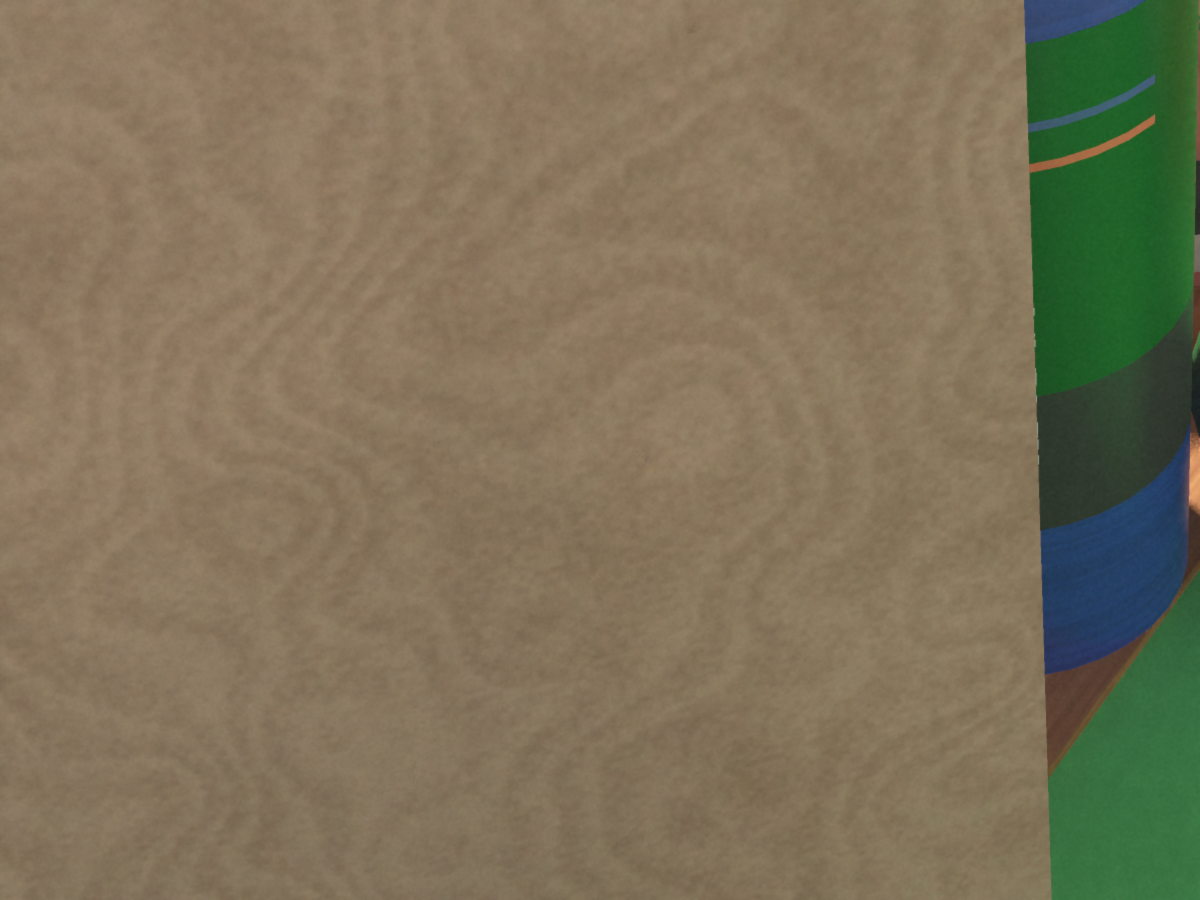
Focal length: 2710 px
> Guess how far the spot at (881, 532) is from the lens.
336 mm
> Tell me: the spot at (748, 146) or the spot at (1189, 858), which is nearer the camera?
the spot at (748, 146)
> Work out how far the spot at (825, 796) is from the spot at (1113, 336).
156 mm
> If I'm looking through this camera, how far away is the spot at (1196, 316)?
619 mm
